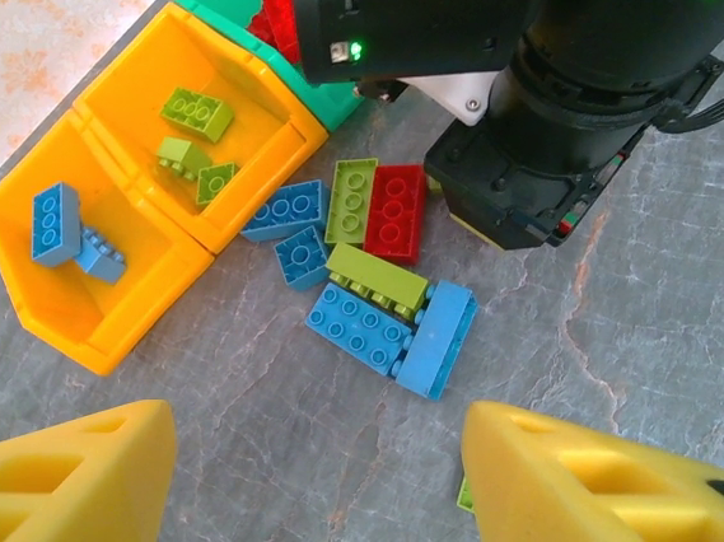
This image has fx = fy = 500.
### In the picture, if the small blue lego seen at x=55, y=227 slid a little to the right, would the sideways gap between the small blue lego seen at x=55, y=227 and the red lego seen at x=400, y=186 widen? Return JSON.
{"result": "no"}

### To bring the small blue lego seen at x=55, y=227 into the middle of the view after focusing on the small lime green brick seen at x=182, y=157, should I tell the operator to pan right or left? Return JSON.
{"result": "left"}

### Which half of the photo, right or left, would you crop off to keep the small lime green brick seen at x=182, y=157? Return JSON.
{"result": "right"}

